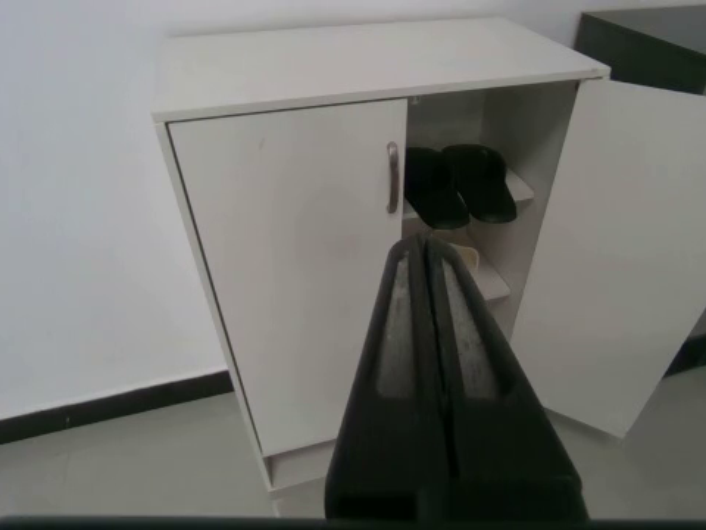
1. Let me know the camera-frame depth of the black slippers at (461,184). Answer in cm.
Looks like 69.4 cm.
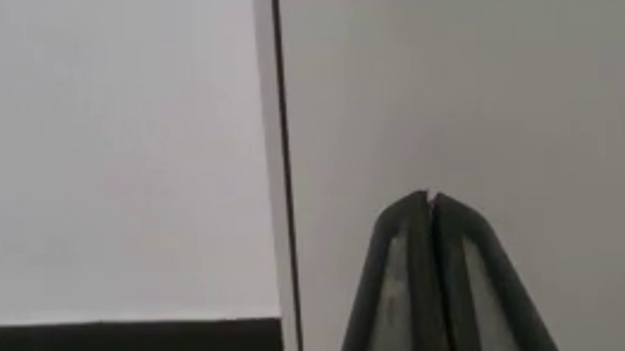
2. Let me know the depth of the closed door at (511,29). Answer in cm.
Looks like 37.4 cm.
